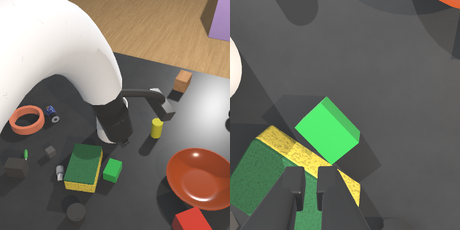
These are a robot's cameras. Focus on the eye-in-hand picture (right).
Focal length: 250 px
### Could you check if the block at <328, 131> is closer to the camera than 19 in?
[1] Yes [2] No
[1] Yes

### Is the spot at <393, 59> nearer than 4.2 in to the camera or not?
[1] Yes [2] No
[2] No

### Camera-to-sponge at <269, 168> range?
[1] 1.7 in [2] 3.8 in [3] 8.1 in
[3] 8.1 in

